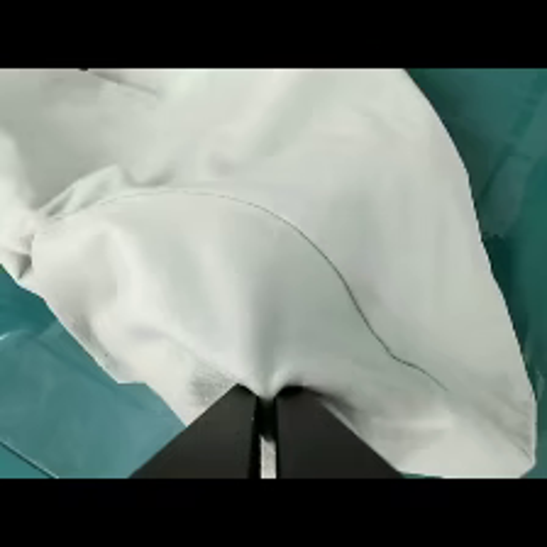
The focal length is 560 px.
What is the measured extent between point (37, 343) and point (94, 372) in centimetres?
5.1

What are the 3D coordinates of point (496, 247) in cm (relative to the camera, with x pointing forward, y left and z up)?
(28.0, -13.0, 2.8)

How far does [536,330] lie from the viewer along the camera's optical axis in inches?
10.90

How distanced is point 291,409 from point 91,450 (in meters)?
0.286

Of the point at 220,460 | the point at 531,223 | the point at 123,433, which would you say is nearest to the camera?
the point at 220,460

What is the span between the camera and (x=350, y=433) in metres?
0.122

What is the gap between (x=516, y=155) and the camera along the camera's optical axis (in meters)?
0.274

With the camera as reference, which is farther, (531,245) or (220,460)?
(531,245)

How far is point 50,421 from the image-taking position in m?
0.399

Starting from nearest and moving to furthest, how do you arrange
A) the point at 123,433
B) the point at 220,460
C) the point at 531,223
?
1. the point at 220,460
2. the point at 531,223
3. the point at 123,433

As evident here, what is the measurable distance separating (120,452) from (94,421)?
2.9 centimetres

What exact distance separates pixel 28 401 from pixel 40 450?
36 millimetres

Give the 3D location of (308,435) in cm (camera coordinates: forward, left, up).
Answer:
(12.1, -1.5, -2.9)

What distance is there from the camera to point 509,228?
0.911 feet

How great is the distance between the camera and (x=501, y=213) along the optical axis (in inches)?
10.96

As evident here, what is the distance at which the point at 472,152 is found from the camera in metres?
0.280

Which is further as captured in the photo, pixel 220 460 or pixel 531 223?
pixel 531 223

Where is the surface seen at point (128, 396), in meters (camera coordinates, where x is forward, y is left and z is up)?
(0.372, 0.073, -0.062)

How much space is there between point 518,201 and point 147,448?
263 millimetres

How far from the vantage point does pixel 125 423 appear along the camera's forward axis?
0.375 metres

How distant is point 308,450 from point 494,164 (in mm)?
222

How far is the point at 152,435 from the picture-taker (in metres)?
0.368

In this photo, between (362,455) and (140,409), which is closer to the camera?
(362,455)
